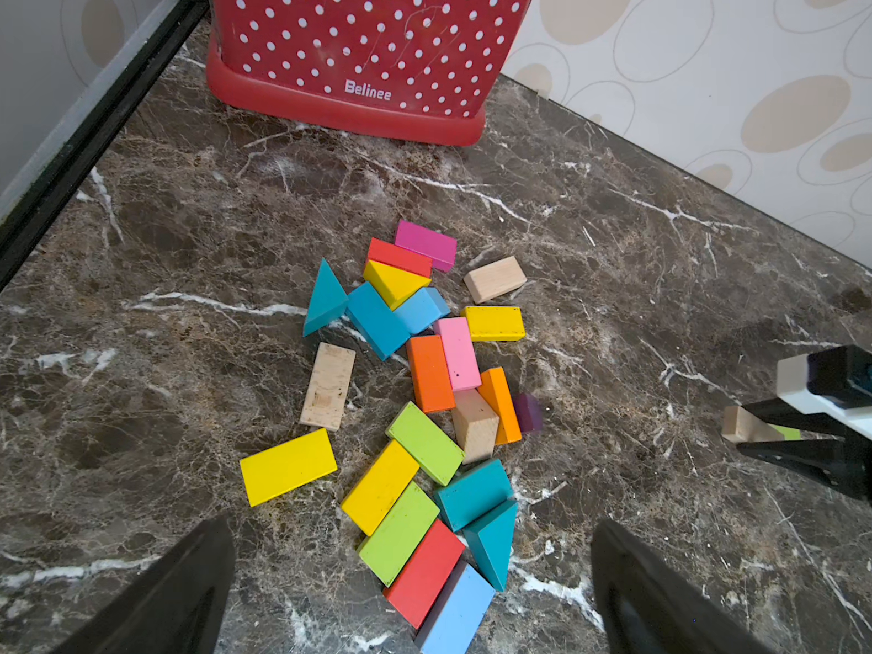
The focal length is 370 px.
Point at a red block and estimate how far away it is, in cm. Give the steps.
Position in the image: (413, 591)
Endpoints: (408, 560), (443, 585)
Span in pixels = √((443 − 408)² + (585 − 560)²) = 43 px
Actual span ≈ 3.0 cm
Depth = focal length × actual span ÷ span in pixels = 370 × 3.0 ÷ 43 = 25.8 cm
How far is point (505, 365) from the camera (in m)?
0.354
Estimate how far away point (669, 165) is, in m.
0.548
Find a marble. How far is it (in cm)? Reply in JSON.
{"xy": [130, 371], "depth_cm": 26.1}
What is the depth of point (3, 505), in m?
0.220
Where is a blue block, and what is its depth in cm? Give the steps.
Position in the image: (479, 490)
Endpoints: (440, 514), (506, 476)
Span in pixels = √((506 − 440)² + (514 − 476)²) = 76 px
Actual span ≈ 6.3 cm
Depth = focal length × actual span ÷ span in pixels = 370 × 6.3 ÷ 76 = 30.7 cm
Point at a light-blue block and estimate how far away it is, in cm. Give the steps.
Position in the image: (457, 612)
Endpoints: (434, 604), (477, 628)
Span in pixels = √((477 − 434)² + (628 − 604)²) = 49 px
Actual span ≈ 3.4 cm
Depth = focal length × actual span ÷ span in pixels = 370 × 3.4 ÷ 49 = 25.7 cm
